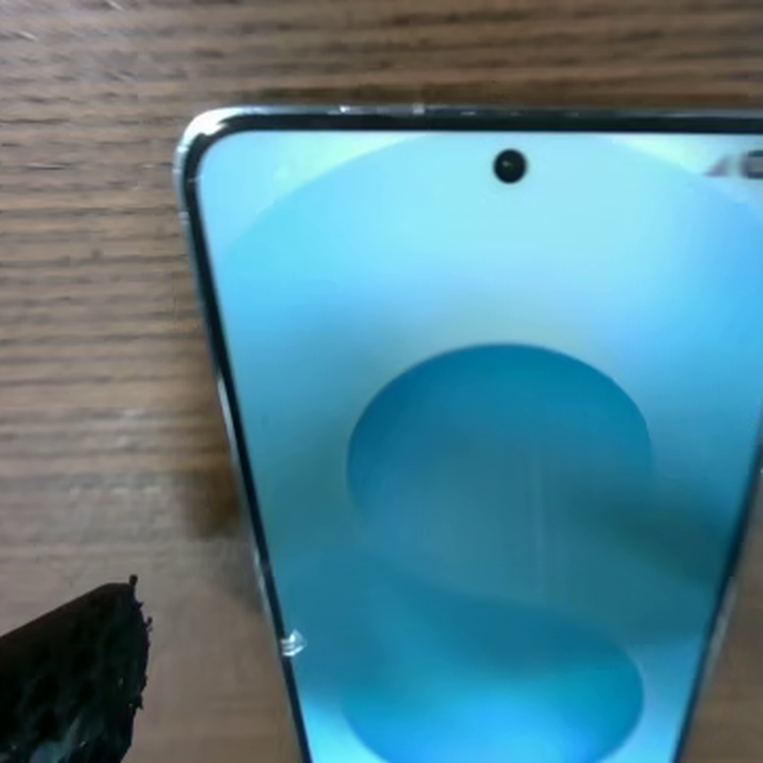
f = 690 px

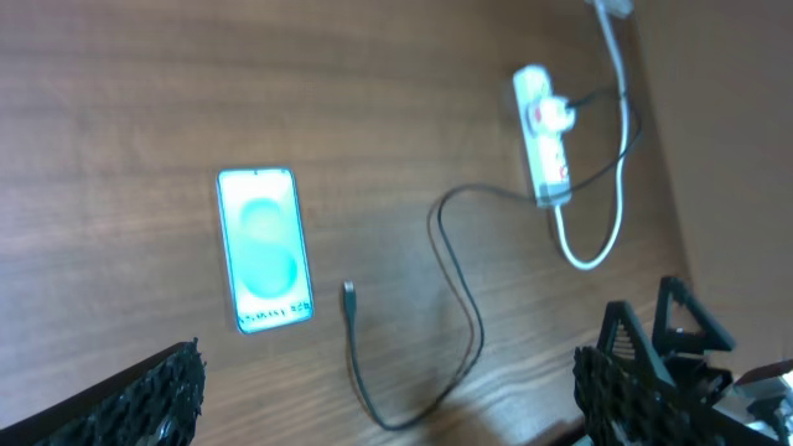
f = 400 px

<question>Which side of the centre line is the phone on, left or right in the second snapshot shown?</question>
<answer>left</answer>
